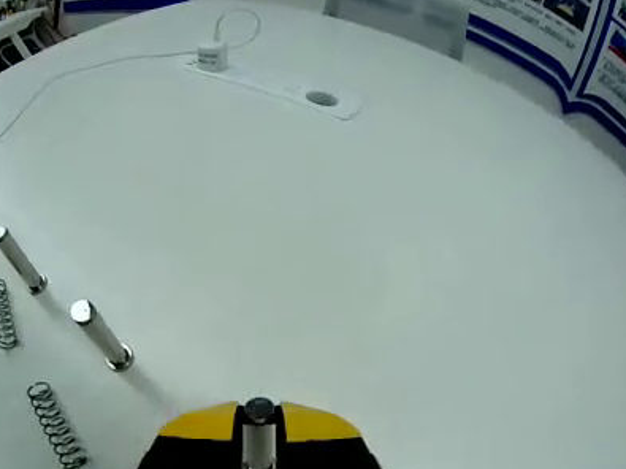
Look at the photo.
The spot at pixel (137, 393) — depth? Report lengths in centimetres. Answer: 14.6
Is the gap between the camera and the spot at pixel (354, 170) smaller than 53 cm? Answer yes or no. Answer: Yes
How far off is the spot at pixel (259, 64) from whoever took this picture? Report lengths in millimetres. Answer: 457
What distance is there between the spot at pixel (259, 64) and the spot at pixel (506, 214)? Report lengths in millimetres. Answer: 396
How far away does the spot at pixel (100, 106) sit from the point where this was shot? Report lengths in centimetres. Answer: 32.6
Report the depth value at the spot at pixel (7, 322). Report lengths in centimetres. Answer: 14.4
